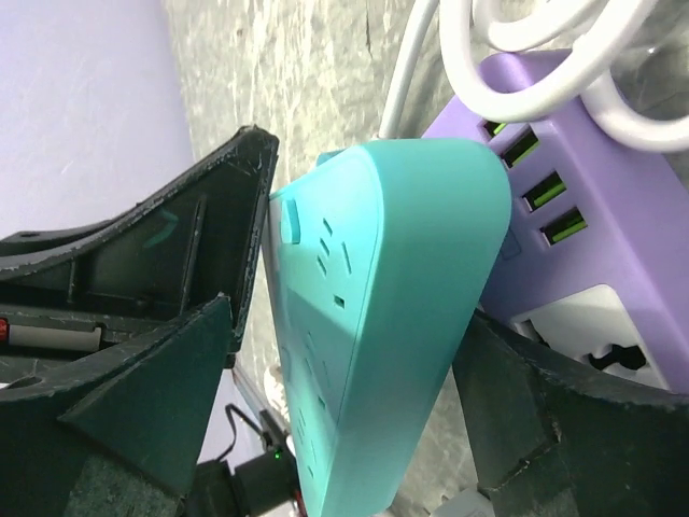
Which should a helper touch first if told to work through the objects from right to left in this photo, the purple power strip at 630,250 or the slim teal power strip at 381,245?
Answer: the purple power strip
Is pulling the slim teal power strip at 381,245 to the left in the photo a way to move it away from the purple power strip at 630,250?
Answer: yes
